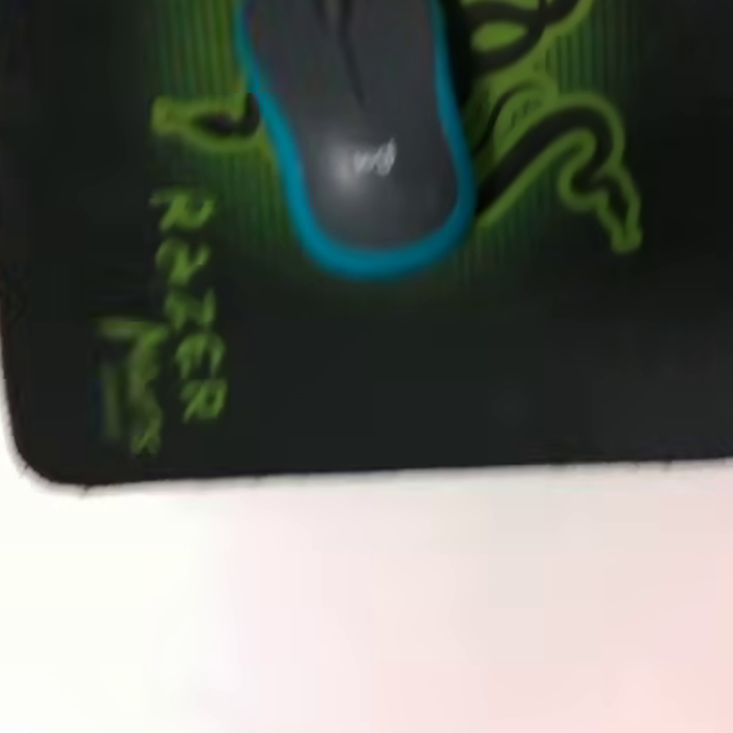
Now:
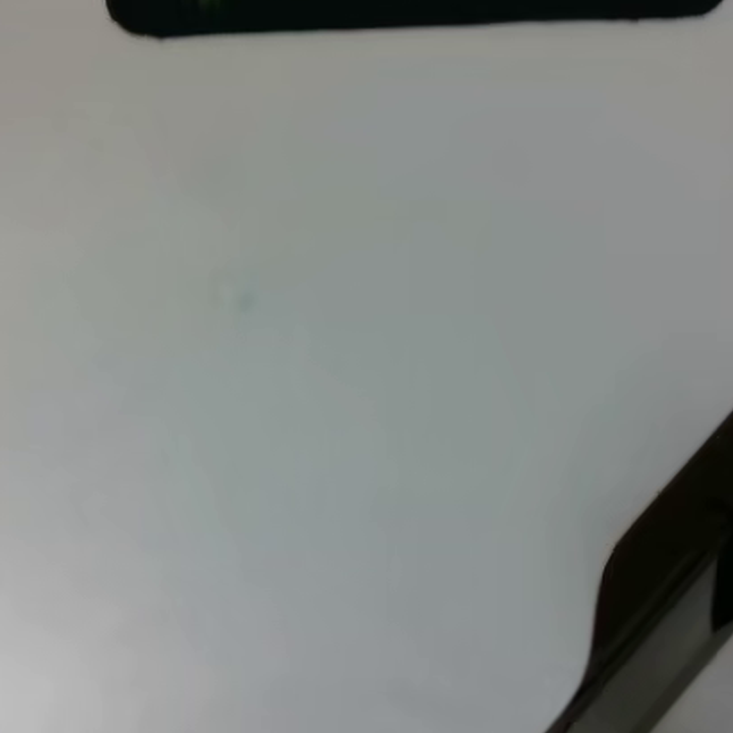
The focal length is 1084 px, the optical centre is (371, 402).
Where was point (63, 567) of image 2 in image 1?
out of view
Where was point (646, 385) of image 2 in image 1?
out of view
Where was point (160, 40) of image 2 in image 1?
[85, 490]
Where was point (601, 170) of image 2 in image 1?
[619, 645]
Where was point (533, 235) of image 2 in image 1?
[539, 720]
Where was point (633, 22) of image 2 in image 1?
[664, 466]
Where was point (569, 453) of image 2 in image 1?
out of view
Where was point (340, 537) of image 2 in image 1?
out of view
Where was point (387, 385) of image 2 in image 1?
out of view
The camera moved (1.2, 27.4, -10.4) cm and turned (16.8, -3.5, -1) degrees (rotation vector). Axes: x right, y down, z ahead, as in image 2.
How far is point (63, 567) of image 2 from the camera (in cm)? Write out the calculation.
Same point in image 1: out of view, so can't triangulate
Depth by eye ≈ 40.6 cm
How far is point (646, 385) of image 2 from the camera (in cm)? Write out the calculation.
Same point in image 1: out of view, so can't triangulate
Depth by eye ≈ 41.0 cm
